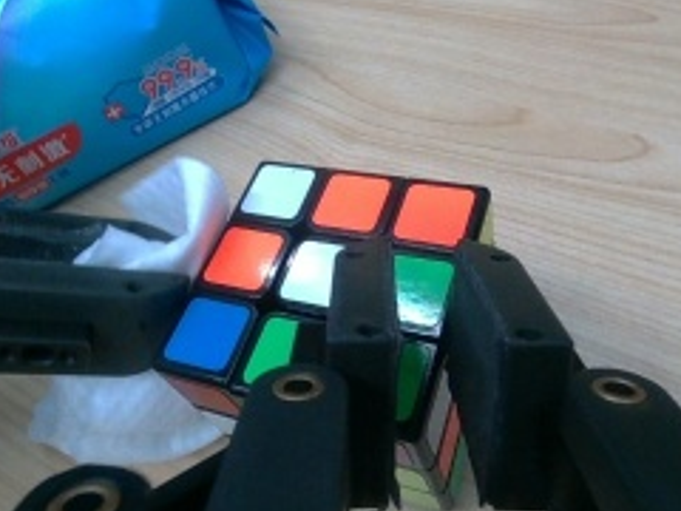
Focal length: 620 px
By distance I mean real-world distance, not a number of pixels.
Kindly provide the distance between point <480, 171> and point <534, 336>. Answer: 14 centimetres
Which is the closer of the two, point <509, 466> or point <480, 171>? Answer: point <509, 466>
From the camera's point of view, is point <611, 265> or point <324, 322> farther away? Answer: point <611, 265>
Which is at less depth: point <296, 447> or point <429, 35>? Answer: point <296, 447>
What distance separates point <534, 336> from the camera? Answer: 7 centimetres
